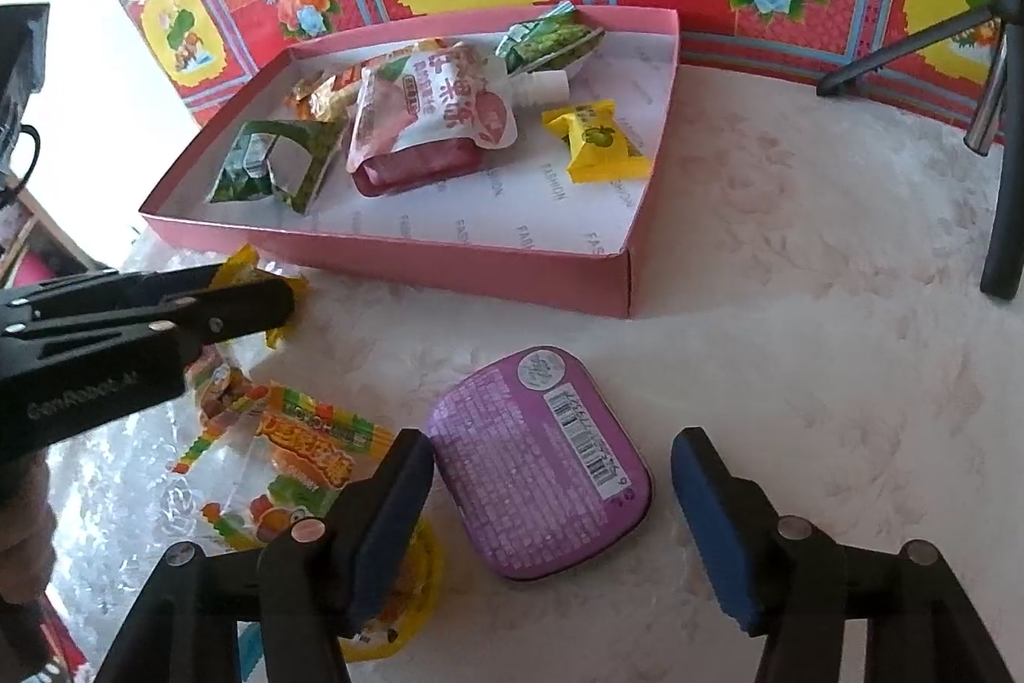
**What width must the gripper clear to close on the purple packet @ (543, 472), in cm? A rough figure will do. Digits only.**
5

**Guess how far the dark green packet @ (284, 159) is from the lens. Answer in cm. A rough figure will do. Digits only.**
19

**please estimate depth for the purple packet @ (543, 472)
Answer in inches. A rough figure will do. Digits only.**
4

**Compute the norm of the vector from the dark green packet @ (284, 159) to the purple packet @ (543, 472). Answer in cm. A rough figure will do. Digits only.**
18

